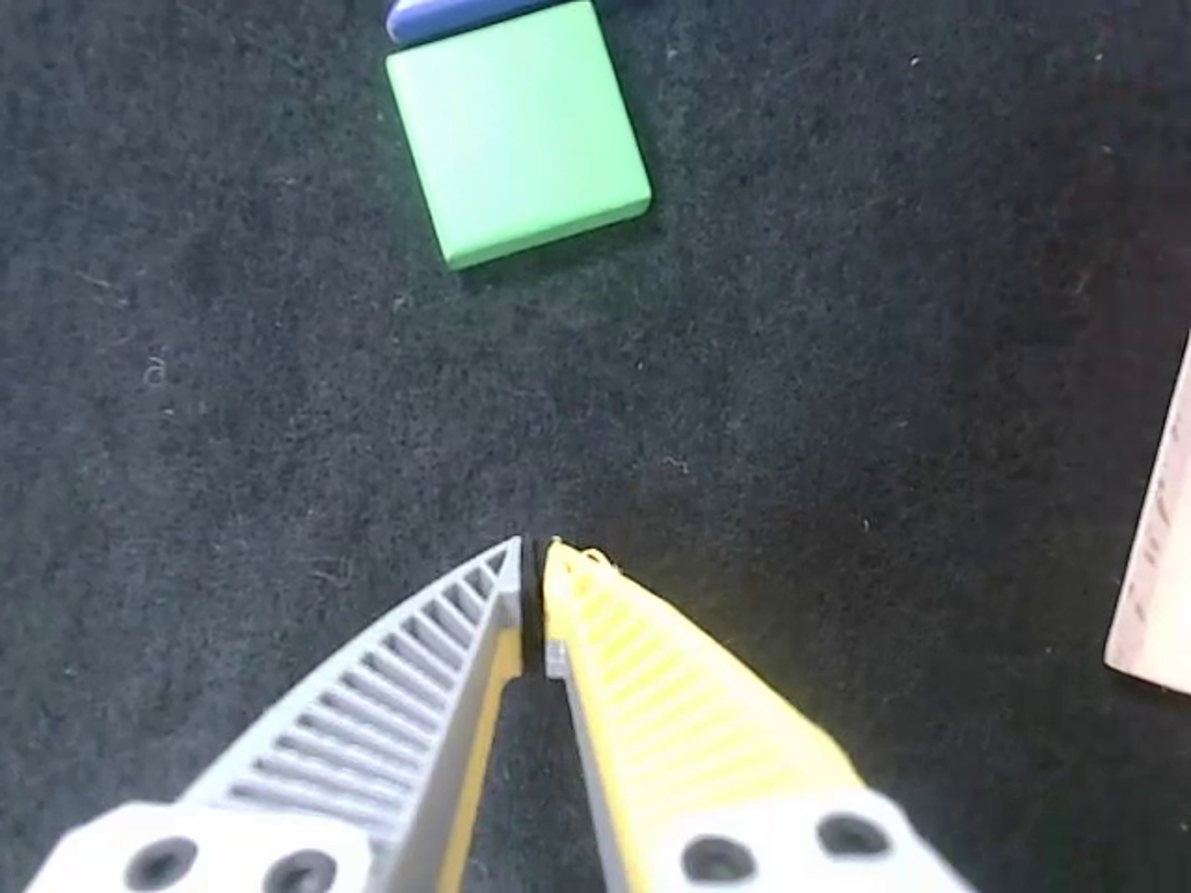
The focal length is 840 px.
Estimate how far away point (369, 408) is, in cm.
15.8
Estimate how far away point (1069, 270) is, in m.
0.155
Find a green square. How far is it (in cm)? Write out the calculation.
Pixel: (518, 131)
Opposite edges: (416, 164), (621, 103)
Apparent size = √((621 - 416)² + (164 - 103)²) = 214 px
Actual size ≈ 3.8 cm
Distance = focal length × actual size / apparent size = 840 × 3.8 / 214 = 14.9 cm
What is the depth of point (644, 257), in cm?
15.8
